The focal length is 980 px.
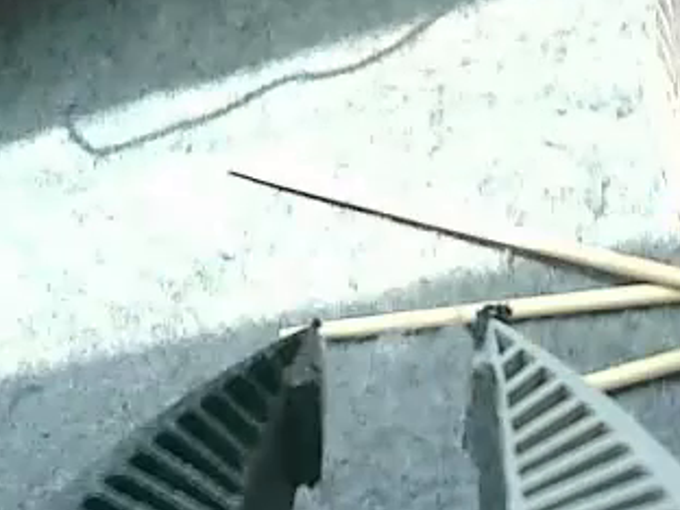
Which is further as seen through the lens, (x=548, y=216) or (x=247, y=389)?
(x=548, y=216)

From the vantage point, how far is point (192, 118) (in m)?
0.345

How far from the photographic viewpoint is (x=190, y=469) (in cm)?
10.5

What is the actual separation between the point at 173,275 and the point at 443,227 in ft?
0.307

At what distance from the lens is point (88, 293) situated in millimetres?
340

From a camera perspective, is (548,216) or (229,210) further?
(229,210)

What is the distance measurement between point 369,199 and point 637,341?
0.308ft

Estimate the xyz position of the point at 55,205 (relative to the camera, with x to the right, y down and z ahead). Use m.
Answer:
(-0.101, -0.018, 0.353)

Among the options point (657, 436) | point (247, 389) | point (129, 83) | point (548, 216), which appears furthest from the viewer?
point (129, 83)

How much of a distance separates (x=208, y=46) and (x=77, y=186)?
6.8cm

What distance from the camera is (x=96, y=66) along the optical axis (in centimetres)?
36.4

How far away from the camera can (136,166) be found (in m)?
0.347

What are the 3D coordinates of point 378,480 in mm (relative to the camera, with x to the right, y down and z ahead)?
(11, 66, 293)

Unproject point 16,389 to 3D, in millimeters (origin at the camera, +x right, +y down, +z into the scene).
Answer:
(-109, 45, 339)

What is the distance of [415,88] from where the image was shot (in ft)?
1.056

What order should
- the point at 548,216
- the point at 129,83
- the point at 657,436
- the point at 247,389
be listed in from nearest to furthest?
the point at 247,389 < the point at 657,436 < the point at 548,216 < the point at 129,83

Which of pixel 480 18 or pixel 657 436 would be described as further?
pixel 480 18

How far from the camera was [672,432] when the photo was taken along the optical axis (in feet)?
0.889

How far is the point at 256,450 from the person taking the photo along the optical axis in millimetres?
110

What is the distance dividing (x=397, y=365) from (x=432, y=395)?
0.014m

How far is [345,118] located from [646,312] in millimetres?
116

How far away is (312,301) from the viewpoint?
12.34 inches
